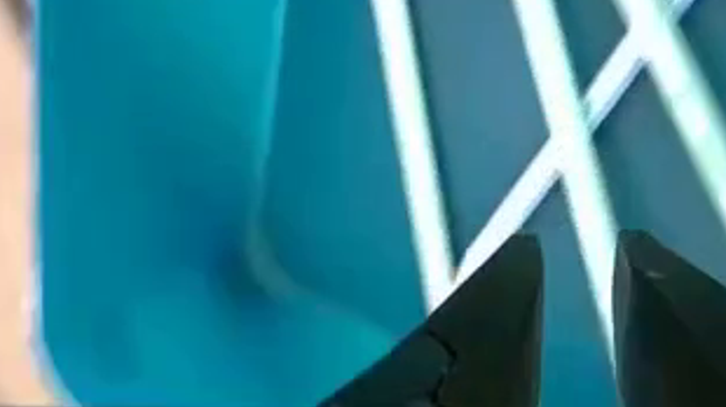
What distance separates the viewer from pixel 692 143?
6.28 inches

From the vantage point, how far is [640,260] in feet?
0.29

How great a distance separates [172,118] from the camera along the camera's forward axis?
0.691 feet

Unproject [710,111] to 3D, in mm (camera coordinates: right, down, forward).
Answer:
(76, -20, 154)

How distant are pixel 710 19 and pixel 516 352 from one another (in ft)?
0.37

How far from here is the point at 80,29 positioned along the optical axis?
179mm

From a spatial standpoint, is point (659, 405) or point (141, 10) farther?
point (141, 10)

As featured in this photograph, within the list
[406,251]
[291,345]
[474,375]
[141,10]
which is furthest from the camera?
[291,345]

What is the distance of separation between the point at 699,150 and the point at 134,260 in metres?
0.15

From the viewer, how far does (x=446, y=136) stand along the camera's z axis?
19.9 centimetres

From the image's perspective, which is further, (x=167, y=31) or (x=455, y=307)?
(x=167, y=31)

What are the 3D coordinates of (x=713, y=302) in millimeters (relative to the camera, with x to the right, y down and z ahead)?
(36, 11, 75)

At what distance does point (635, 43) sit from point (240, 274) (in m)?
0.15

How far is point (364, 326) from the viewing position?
0.24 meters

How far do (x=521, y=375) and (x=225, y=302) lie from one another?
0.19m

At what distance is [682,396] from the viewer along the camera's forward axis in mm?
74

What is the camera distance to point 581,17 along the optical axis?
0.547 feet

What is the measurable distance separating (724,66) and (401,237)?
0.331ft

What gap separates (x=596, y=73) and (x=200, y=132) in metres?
0.11

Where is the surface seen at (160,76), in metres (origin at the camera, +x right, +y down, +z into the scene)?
(-0.049, -0.032, 0.201)

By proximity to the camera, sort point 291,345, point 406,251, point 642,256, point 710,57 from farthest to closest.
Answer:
point 291,345 → point 406,251 → point 710,57 → point 642,256

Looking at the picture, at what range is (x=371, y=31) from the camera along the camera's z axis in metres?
0.20

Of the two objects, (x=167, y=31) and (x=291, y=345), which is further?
(x=291, y=345)
